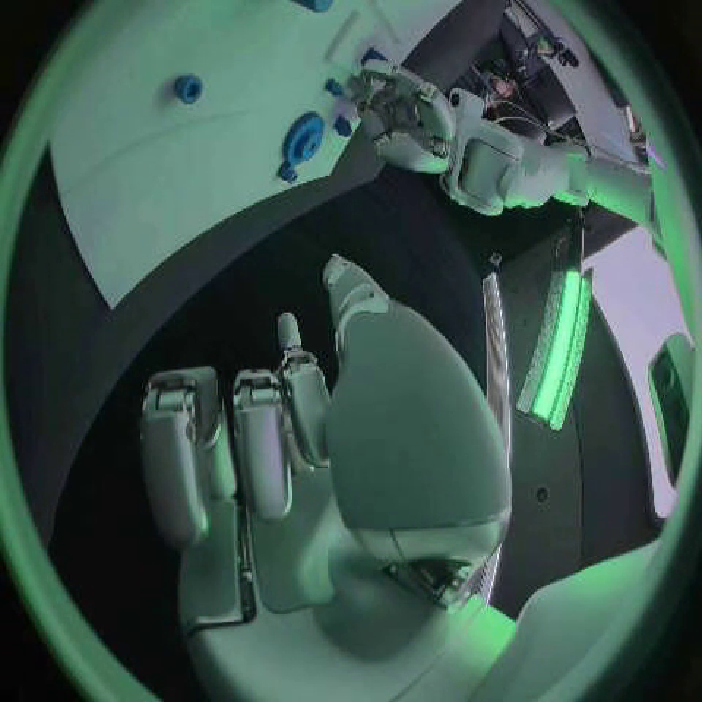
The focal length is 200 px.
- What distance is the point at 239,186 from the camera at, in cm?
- 17.2 centimeters.
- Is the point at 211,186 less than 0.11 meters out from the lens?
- No.
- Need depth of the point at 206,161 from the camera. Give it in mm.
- 112 millimeters.
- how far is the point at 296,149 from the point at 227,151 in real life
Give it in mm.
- 93 millimeters.
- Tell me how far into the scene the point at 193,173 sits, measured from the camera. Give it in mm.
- 109 millimeters.
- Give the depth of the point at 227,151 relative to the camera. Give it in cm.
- 12.2 centimeters.
